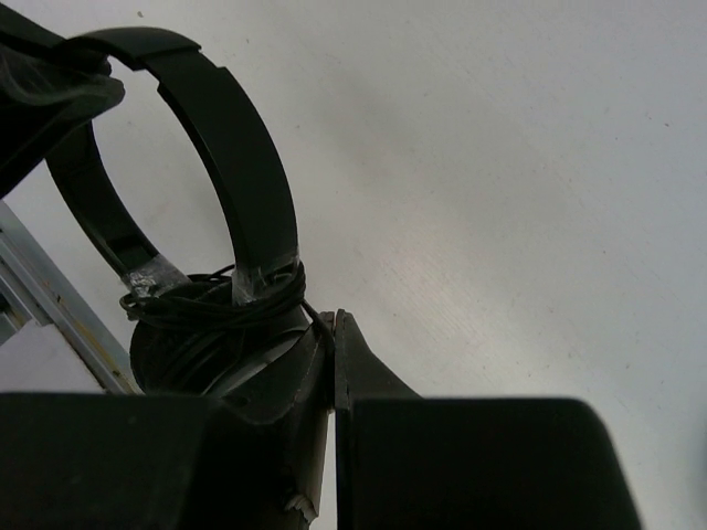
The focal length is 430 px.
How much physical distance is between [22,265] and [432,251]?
37.7 centimetres

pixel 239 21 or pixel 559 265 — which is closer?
pixel 559 265

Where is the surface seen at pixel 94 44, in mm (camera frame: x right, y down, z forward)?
(-82, -72, 135)

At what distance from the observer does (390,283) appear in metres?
0.37

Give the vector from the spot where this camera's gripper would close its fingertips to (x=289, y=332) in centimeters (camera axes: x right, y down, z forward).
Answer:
(-2.0, 0.8, 2.6)

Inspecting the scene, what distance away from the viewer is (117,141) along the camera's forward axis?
0.39m

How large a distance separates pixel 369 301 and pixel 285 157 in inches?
5.84

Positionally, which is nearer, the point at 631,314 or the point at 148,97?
the point at 631,314

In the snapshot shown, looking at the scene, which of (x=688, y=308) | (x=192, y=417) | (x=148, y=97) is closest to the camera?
(x=192, y=417)

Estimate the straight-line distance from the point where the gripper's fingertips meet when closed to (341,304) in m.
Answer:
0.23

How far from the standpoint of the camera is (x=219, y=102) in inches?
5.31

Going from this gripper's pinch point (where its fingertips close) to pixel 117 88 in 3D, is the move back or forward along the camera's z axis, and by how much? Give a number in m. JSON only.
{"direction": "forward", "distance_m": 0.042}

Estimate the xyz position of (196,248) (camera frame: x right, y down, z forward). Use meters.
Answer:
(-0.140, -0.020, 0.382)

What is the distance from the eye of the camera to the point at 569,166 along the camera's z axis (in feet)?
1.23

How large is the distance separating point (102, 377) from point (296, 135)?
0.906ft

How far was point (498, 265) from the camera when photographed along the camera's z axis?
37.1 centimetres

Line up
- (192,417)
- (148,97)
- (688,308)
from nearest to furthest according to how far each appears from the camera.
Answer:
(192,417) → (688,308) → (148,97)

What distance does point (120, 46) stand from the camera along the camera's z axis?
0.13 meters

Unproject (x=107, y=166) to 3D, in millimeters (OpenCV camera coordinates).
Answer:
(-225, -96, 391)

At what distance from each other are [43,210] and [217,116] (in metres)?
0.35

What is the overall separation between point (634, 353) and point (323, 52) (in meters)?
0.38

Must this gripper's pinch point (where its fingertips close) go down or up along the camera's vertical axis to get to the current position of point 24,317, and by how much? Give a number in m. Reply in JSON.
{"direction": "down", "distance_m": 0.025}

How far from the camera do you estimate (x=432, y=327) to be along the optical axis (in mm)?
370

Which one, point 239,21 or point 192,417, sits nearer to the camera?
point 192,417

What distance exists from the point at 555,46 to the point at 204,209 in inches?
13.55

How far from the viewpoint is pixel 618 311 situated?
364mm

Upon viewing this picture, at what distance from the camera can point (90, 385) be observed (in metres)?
0.38
